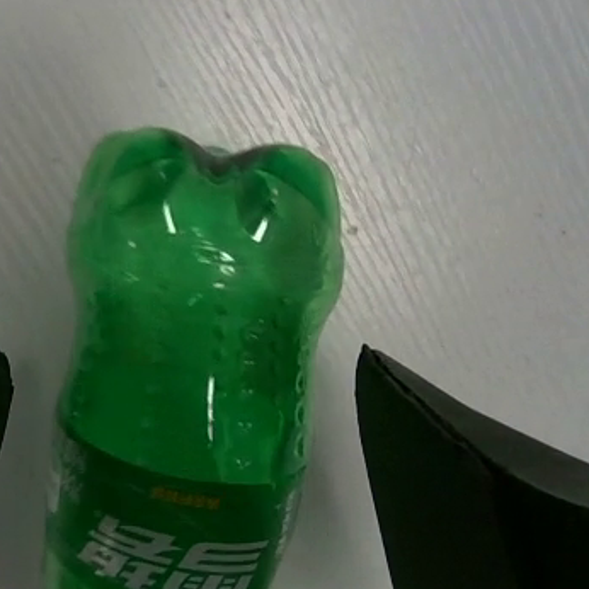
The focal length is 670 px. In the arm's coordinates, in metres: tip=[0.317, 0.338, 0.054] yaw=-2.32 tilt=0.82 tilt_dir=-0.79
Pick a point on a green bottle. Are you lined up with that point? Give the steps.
Green bottle: pixel (206, 251)
Spot straight below the gripper: (181, 365)
Gap right in the image ≈ 0.005 m
Gap up in the image ≈ 0.025 m
Image right, in the arm's axes = (cos(yaw), sin(yaw)) = (cos(-2.32), sin(-2.32)) = (-0.681, -0.732)
Image up, in the arm's axes = (-sin(yaw), cos(yaw)) = (0.732, -0.681)
Move = gap right * image right + gap up * image up = 0.005 * (-0.681, -0.732) + 0.025 * (0.732, -0.681) = (0.015, -0.021) m
Target = tip + move = (0.317, 0.338) + (0.015, -0.021) = (0.332, 0.317) m
Length of the move = sqrt(0.015^2 + (-0.021)^2) = 0.026 m
Lined up (within 0.02 m)? 0.026 >= 0.02, so no
